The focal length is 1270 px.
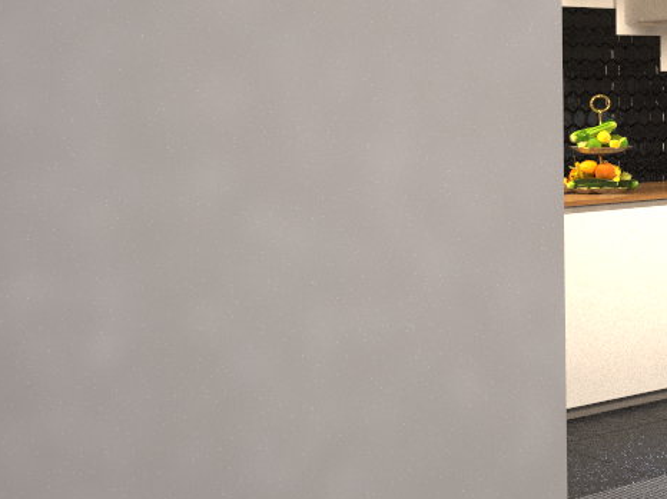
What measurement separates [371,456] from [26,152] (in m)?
0.13

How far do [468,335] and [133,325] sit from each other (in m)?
0.11

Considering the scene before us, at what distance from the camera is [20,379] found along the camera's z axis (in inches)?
12.3

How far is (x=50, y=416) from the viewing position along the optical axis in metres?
0.32

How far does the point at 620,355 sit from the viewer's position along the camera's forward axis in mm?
5168

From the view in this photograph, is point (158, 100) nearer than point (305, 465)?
Yes

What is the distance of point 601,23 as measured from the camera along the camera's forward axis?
576 cm

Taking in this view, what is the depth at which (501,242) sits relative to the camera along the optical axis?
0.39 m

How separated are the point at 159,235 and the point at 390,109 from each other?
0.08 m

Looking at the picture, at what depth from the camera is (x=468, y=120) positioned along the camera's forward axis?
14.8 inches

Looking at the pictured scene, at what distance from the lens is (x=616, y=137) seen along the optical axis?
538cm

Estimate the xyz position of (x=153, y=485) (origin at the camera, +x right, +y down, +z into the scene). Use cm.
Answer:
(-5, 6, 33)

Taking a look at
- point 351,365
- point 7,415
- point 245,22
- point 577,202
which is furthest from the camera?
point 577,202

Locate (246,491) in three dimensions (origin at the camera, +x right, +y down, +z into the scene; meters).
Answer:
(-0.02, 0.07, 0.35)

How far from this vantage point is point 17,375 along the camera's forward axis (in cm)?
31

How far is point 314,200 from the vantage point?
0.35 meters

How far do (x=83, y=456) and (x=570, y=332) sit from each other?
480cm

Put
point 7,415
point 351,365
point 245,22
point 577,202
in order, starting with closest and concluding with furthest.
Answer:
point 7,415, point 245,22, point 351,365, point 577,202

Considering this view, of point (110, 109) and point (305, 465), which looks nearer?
point (110, 109)

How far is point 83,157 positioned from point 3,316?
42mm

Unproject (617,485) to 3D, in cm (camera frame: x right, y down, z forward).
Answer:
(95, 79, 420)
